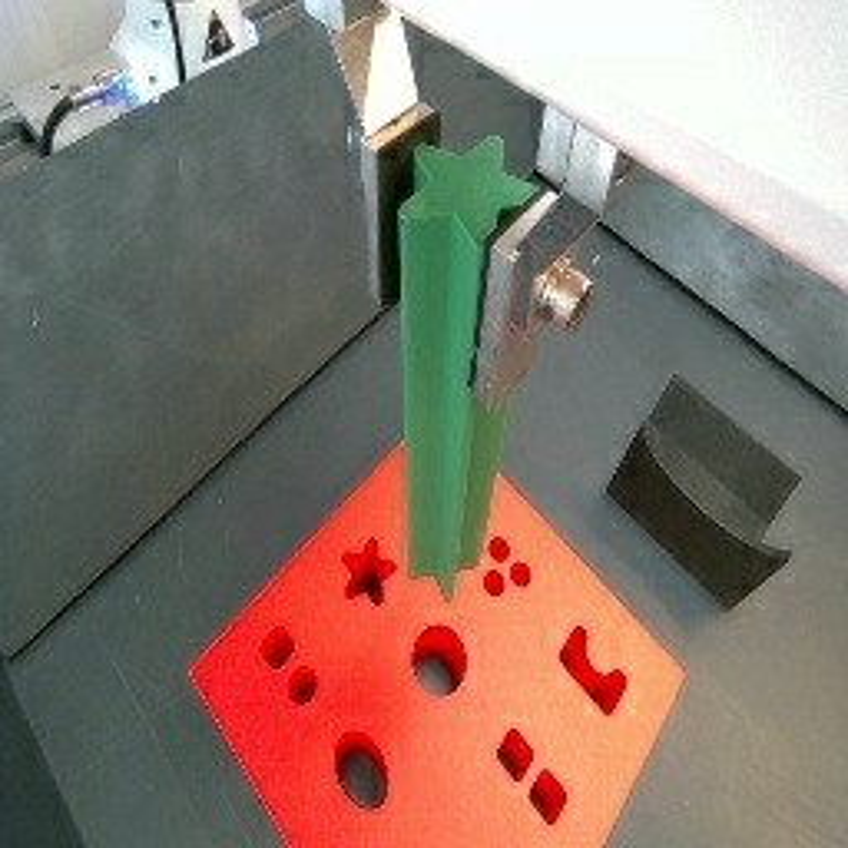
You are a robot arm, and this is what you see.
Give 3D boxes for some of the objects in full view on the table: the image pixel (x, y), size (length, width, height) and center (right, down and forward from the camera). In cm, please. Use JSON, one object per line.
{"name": "black curved block", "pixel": [703, 488], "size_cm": [11.8, 10.9, 6.4], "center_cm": [23.9, 3.4, 43.6]}

